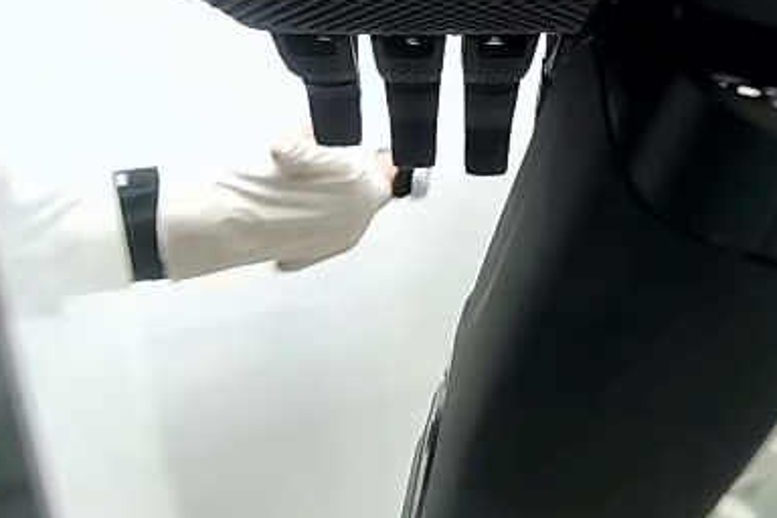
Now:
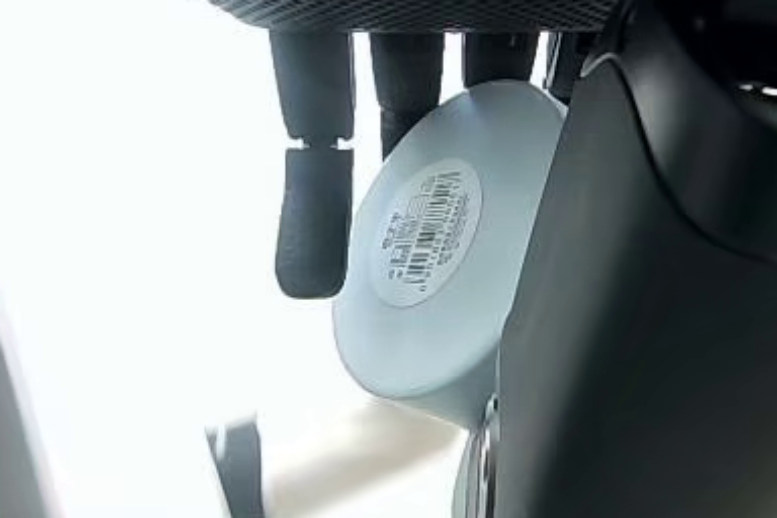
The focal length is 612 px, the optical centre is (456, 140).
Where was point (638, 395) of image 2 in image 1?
on the gripper
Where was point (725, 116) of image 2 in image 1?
on the gripper
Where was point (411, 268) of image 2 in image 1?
out of view
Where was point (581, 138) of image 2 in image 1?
on the gripper
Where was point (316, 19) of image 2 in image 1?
on the gripper
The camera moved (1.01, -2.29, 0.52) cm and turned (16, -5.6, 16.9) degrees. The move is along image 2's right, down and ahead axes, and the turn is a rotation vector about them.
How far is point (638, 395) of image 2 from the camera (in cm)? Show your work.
Same point in image 1: it moves with the camera, so can't triangulate
Estimated depth ≈ 6.5 cm
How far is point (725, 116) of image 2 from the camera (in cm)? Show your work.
Same point in image 1: it moves with the camera, so can't triangulate
Estimated depth ≈ 5.1 cm
